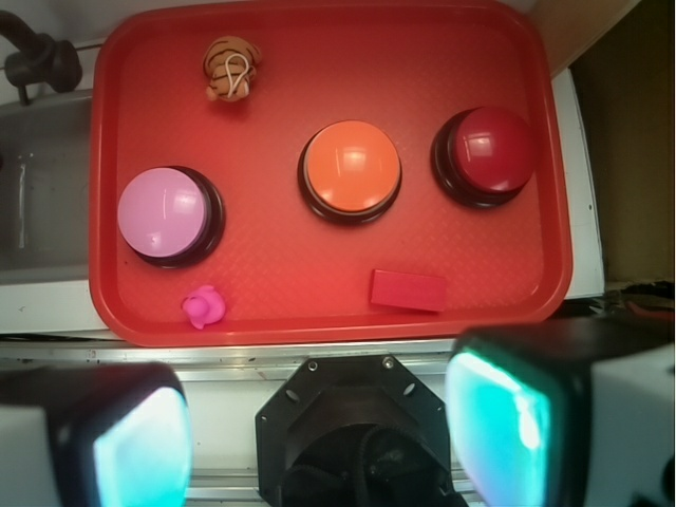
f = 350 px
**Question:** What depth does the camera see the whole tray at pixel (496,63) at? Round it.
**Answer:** 30 cm, roughly.

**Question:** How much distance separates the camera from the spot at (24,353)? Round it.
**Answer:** About 27 cm from the camera.

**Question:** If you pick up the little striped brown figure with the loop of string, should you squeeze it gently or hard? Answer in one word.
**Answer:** Gently

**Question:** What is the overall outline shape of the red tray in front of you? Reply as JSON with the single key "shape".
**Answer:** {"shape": "rounded rectangle"}

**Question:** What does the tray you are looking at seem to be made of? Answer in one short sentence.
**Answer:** The tray seems to be made of plastic.

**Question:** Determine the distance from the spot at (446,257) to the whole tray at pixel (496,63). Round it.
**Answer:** Somewhere around 18 cm.

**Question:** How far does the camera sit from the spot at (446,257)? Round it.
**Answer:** It's roughly 28 cm from the lens.

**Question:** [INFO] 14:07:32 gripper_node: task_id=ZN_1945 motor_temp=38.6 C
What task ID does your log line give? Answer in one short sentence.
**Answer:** The task ID is ZN_1945.

